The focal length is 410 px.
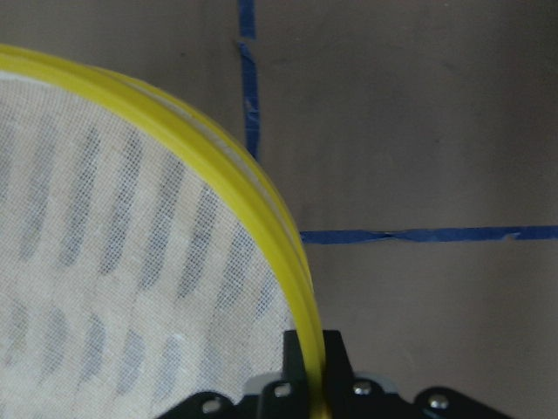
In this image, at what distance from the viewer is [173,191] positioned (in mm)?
149

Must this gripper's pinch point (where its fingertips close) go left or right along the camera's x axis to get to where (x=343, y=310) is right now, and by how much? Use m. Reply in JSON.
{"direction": "right", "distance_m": 0.035}

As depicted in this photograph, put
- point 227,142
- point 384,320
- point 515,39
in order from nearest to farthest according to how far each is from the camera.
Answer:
1. point 227,142
2. point 515,39
3. point 384,320

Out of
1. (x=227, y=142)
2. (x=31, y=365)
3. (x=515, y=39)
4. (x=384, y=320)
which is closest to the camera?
(x=227, y=142)

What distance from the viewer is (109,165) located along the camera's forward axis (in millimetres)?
148

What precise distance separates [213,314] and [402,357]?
20.1 centimetres

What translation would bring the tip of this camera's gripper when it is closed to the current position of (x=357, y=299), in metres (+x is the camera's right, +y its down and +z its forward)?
(0.044, 0.008, 0.137)

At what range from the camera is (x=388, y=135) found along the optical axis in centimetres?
27.2

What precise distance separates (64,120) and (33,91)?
1.3 centimetres

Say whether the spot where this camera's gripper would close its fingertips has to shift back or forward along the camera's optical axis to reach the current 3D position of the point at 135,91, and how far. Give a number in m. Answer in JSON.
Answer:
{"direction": "back", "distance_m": 0.046}

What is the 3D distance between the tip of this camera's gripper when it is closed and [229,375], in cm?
3.4

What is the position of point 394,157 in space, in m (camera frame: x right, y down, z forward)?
(0.077, -0.035, 0.275)

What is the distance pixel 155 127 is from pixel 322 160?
176 mm

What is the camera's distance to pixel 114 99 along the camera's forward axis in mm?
111

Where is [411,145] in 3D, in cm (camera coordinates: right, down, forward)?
(8.8, -4.3, 27.3)

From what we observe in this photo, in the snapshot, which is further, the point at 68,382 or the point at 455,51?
the point at 455,51

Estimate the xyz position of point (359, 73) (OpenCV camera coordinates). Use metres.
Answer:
(0.051, -0.088, 0.264)

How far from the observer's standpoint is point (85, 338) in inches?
6.54

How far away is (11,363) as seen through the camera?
0.169 metres

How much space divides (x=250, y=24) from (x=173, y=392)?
21.6 cm

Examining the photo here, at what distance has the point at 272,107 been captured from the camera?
27.0cm

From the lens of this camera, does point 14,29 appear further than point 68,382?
Yes

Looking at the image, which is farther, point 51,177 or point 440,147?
point 440,147

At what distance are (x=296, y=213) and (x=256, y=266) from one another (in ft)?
0.438

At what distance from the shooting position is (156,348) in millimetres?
165

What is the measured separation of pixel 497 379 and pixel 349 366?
24.6 centimetres

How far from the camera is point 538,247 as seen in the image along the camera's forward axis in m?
0.287
